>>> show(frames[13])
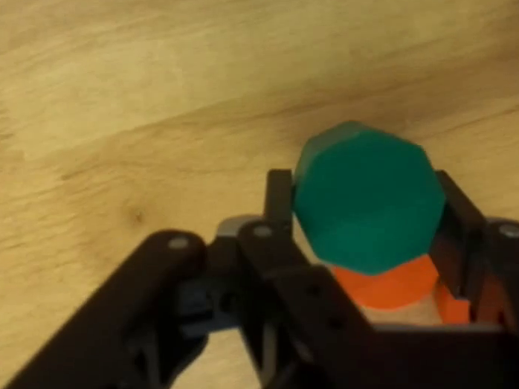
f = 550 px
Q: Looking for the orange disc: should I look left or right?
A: Right
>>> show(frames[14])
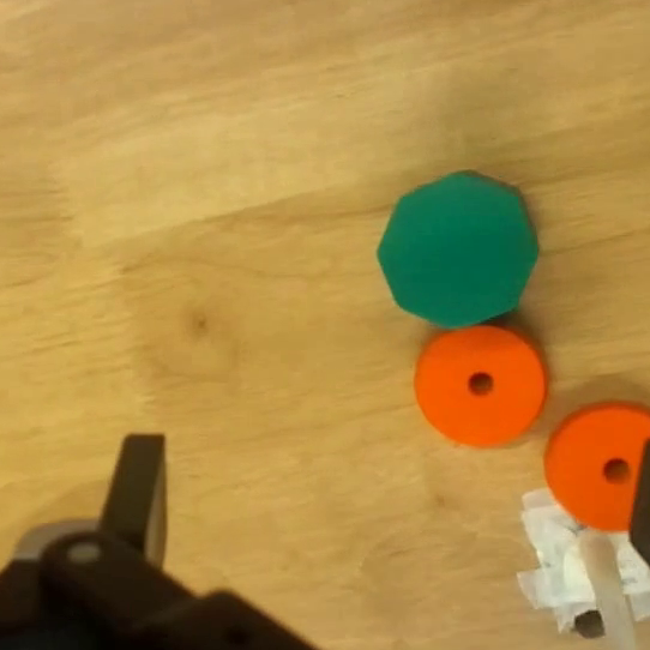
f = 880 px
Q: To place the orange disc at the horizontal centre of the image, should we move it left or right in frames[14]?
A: Left
